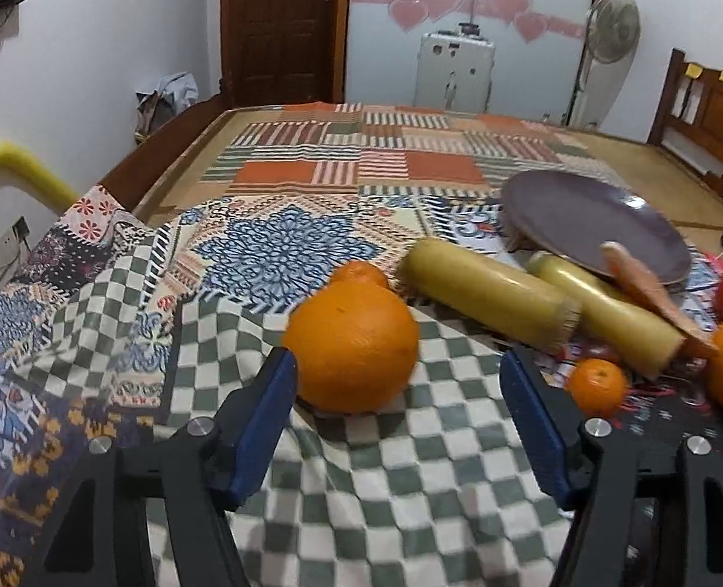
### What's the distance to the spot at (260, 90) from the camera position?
~2.421 m

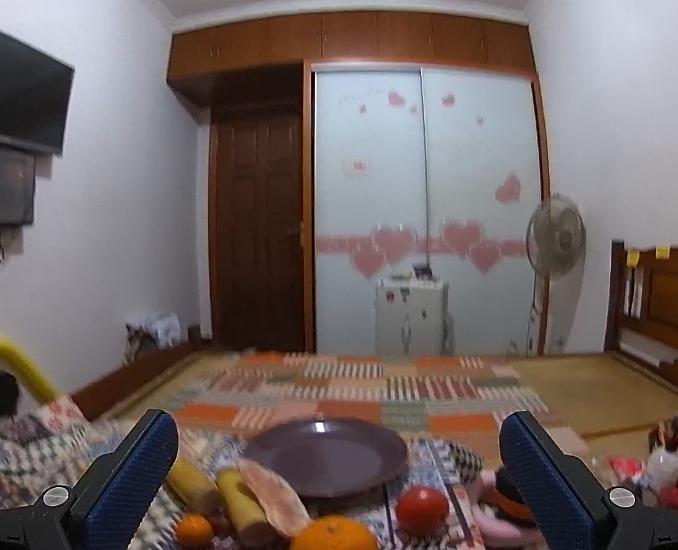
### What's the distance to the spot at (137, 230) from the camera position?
~2.139 m

